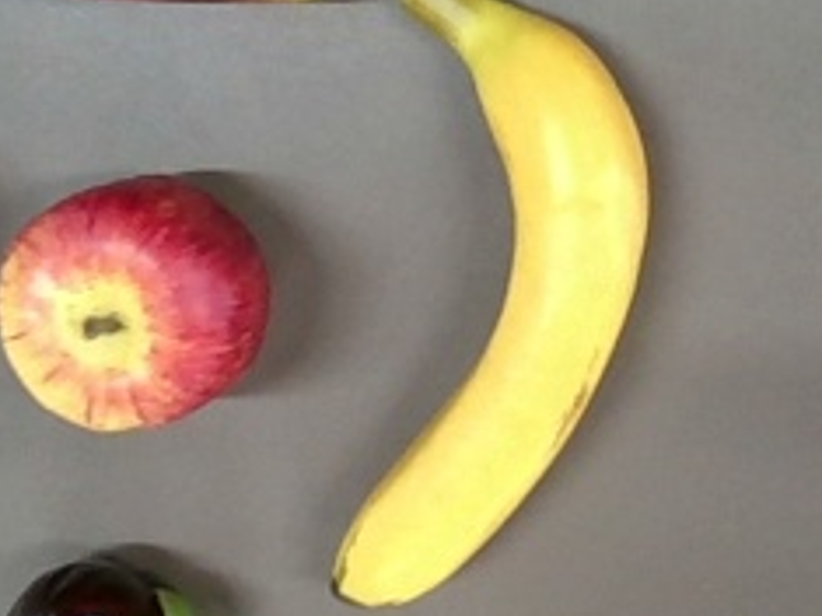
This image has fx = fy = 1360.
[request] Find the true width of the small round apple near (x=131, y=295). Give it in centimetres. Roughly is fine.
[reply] 7 centimetres.
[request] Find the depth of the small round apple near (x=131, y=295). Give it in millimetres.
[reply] 360 millimetres.
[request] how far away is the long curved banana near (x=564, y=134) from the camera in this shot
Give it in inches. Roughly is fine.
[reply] 14 inches.
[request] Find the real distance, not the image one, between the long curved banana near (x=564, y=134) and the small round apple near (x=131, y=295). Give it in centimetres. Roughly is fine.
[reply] 12 centimetres.
